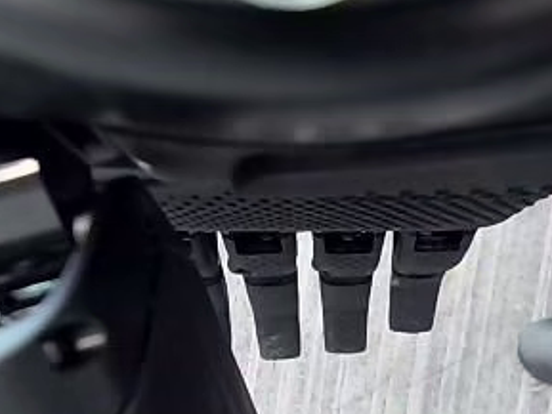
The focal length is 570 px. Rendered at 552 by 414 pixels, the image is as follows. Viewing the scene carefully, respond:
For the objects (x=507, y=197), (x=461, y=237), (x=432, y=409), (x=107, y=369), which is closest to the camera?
(x=107, y=369)

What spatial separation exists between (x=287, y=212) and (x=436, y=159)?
0.080 ft

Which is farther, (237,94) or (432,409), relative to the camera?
(432,409)

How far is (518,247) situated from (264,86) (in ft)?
1.92

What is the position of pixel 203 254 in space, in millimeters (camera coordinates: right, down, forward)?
(-15, 10, 123)

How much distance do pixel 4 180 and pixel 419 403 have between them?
0.61 metres

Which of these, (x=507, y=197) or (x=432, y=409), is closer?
(x=507, y=197)

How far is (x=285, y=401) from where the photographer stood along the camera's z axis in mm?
665

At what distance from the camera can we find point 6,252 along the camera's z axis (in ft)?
0.18

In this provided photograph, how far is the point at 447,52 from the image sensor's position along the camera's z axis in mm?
55

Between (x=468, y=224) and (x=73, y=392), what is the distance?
2.77 inches

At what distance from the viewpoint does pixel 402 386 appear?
1.992 ft

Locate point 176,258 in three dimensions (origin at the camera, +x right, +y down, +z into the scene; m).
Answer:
(-0.011, 0.006, 0.064)

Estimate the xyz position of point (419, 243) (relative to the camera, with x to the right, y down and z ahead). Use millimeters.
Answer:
(35, 9, 137)

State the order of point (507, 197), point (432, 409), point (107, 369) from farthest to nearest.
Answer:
1. point (432, 409)
2. point (507, 197)
3. point (107, 369)

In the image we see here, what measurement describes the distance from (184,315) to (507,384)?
0.59m

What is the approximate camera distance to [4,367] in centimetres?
4.6

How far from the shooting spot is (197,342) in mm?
62

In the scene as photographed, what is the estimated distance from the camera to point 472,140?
0.06 m

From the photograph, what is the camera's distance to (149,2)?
50mm

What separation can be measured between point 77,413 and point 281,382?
65.0cm

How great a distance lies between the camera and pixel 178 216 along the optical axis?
0.08 metres

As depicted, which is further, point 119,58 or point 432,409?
point 432,409
